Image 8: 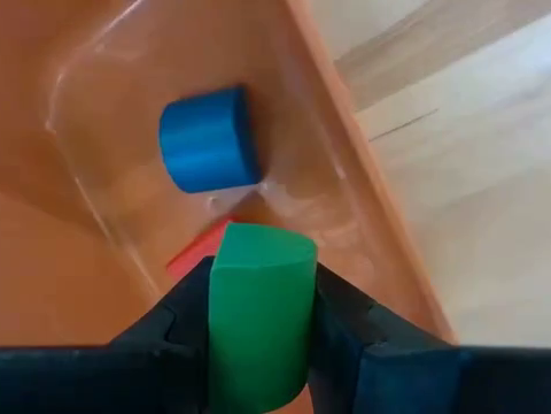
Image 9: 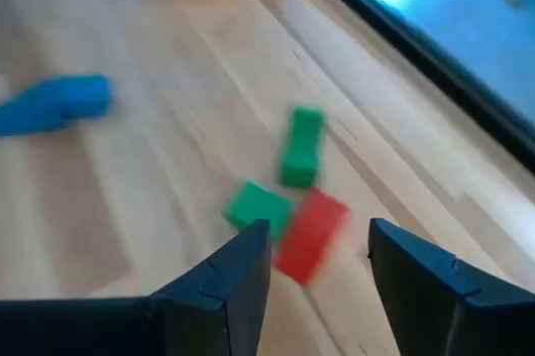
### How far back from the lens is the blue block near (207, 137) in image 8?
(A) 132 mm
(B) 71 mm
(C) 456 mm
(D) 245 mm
A

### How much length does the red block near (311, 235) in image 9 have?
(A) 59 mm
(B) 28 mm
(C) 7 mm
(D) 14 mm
A

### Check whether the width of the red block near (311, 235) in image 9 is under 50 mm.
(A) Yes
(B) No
A

